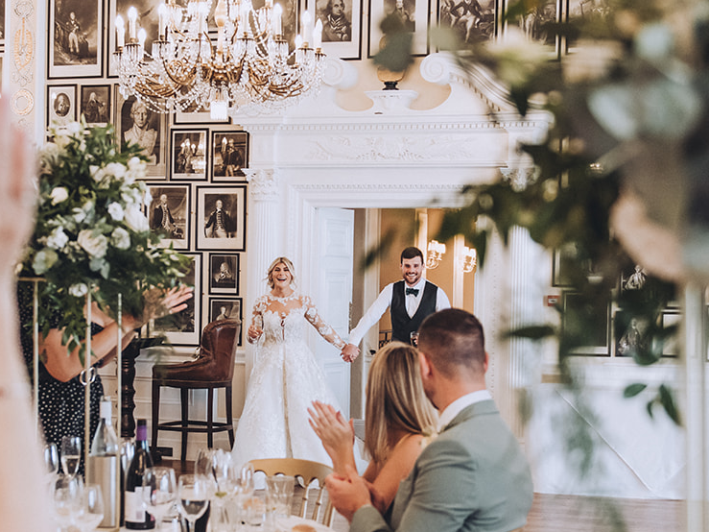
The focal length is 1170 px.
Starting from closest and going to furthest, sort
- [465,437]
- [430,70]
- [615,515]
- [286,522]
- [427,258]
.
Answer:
[615,515], [465,437], [286,522], [430,70], [427,258]

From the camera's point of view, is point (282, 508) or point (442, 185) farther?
point (442, 185)

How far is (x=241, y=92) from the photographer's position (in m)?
7.60

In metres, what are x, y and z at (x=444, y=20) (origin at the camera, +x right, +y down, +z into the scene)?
(0.76, -2.06, 9.98)

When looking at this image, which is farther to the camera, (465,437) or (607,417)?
(607,417)

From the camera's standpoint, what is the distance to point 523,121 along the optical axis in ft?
4.14

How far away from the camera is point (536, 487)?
1028cm

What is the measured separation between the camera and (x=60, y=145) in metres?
4.19

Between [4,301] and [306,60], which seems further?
[306,60]

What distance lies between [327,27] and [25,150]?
9.79m

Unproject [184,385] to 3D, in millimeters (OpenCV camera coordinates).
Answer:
(-1495, 1054, 10274)

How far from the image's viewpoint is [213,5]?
24.7 ft

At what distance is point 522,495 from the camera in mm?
3726

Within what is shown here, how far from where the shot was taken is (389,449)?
4.13 m

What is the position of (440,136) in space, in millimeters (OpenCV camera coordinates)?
(718, -1068, 9816)

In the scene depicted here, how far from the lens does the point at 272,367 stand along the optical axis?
9.32 m

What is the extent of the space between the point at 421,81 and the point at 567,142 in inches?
345

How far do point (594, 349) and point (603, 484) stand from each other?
7.2 inches

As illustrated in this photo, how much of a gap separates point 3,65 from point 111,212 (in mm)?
7534

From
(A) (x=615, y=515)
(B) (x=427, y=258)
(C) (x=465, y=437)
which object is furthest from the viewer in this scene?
(B) (x=427, y=258)

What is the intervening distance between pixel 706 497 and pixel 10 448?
71 cm

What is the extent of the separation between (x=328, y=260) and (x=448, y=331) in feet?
23.4

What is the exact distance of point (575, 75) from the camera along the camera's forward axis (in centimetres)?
108
